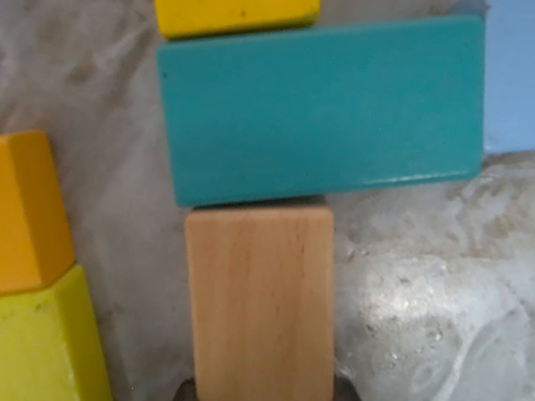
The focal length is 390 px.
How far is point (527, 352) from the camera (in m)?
0.100
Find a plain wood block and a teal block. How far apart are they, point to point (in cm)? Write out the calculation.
Plain wood block: pixel (260, 252), depth ~ 7.8 cm
Teal block: pixel (299, 113), depth ~ 7.4 cm
Difference in the image plane ~ 2.6 cm
Depth difference = 7.8 - 7.4 = 0.4 cm
Total distance = sqrt(difference in the image plane**2 + depth difference**2) = sqrt(2.6**2 + 0.4**2) = 2.6 cm
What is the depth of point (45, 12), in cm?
8.3
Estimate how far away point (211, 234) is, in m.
0.078
